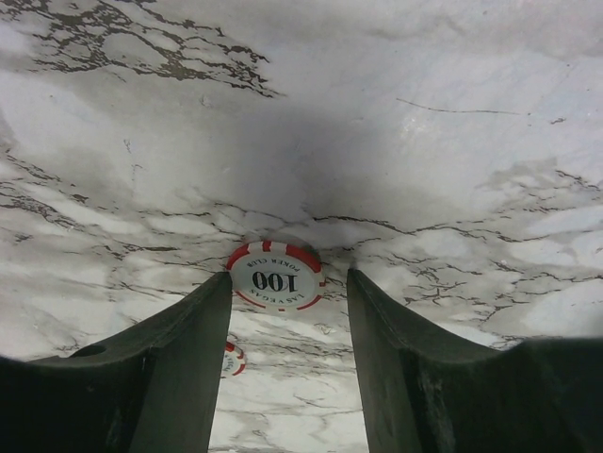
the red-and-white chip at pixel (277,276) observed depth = 0.145 m
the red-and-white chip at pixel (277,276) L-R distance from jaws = Left by 0.004 m
